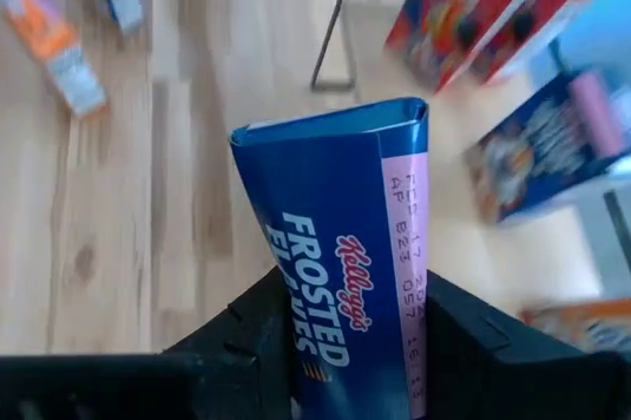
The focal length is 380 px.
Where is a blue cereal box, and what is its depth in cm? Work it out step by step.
Location: (569, 149)
Edge pixels: (540, 89), (575, 199)
Span in pixels = √((575 − 540)² + (199 − 89)²) = 115 px
Physical span ≈ 8.0 cm
Depth = focal length × physical span ÷ span in pixels = 380 × 8.0 ÷ 115 = 26.4 cm
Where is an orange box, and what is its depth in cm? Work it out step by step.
Location: (46, 34)
Edge pixels: (39, 61), (76, 34)
Span in pixels = √((76 − 39)² + (61 − 34)²) = 46 px
Physical span ≈ 4.1 cm
Depth = focal length × physical span ÷ span in pixels = 380 × 4.1 ÷ 46 = 33.9 cm
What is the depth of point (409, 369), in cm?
8.1
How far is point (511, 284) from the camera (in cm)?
32.1
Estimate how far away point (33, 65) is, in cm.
45.0
